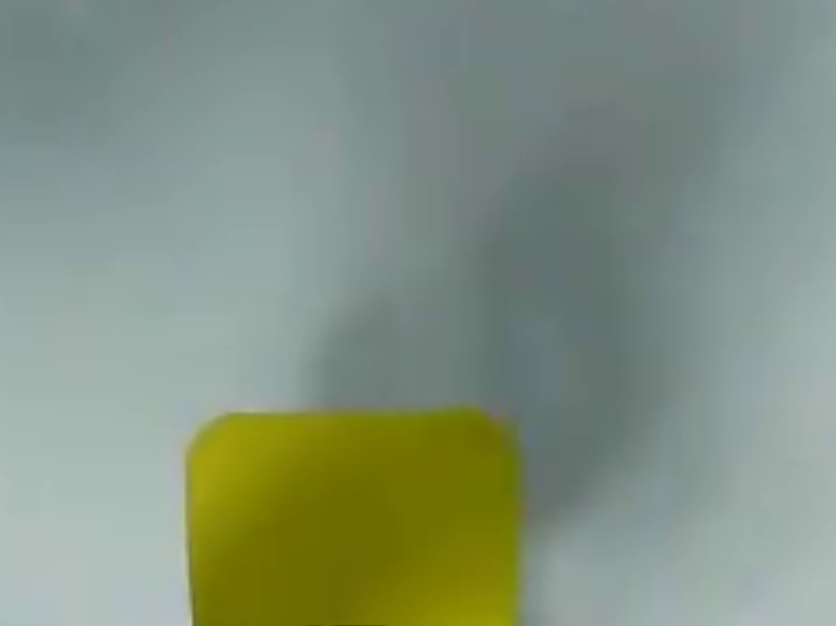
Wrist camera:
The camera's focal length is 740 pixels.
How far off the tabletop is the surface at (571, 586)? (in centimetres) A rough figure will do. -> 0 cm
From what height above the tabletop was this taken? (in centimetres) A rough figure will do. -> 18 cm
